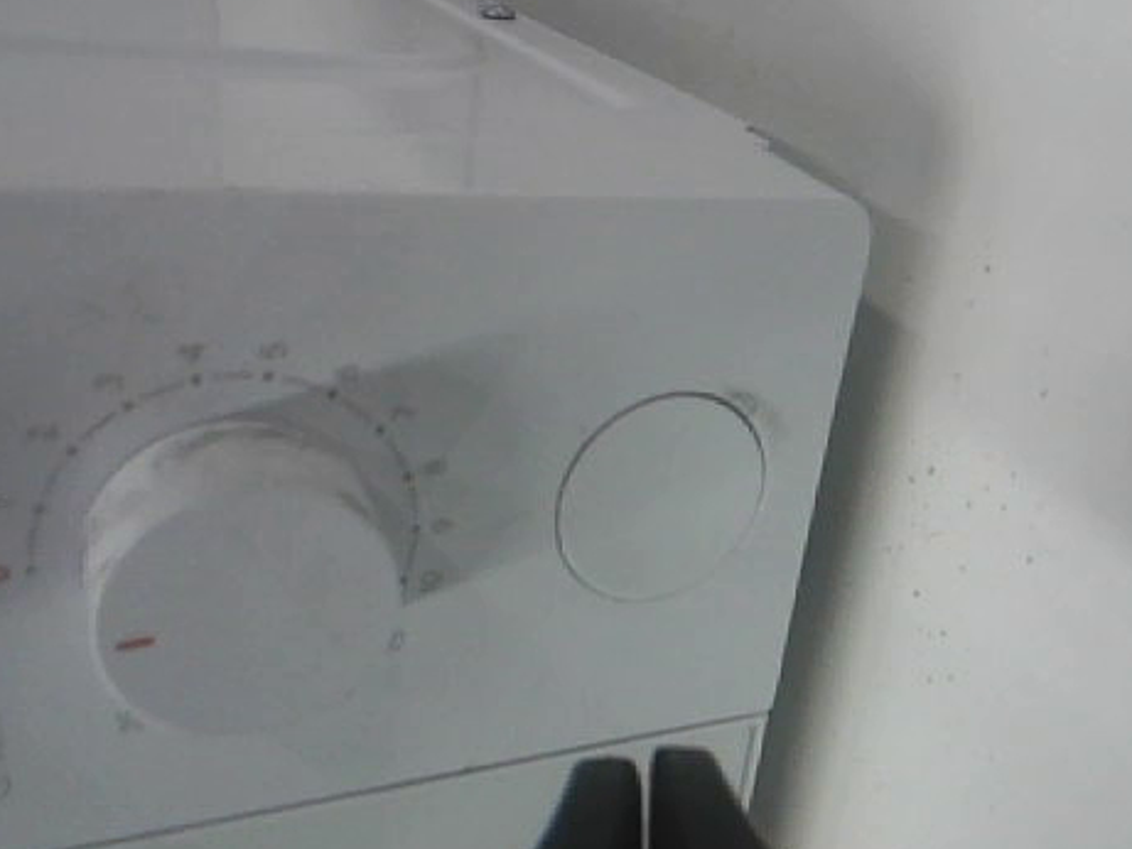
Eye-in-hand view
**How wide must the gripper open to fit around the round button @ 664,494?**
Around 1.4 inches

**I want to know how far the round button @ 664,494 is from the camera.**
Around 7.1 inches

